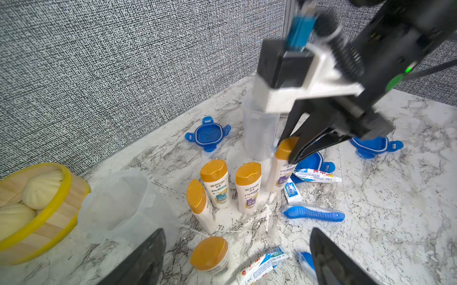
In the pointing direction, the distance still to close between the jaws and the white toothpaste tube at (264, 264) is 3 inches.
In the pointing direction, the distance still to close between the jaws and the white bottle at (199, 201) is 4 inches.
In the pointing direction, the distance still to close between the jaws and the yellow steamer basket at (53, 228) is 5 inches.
Judging by the wrist camera, the tool tip reaches alignment with the white toothpaste tube at (264, 264) by moving down.
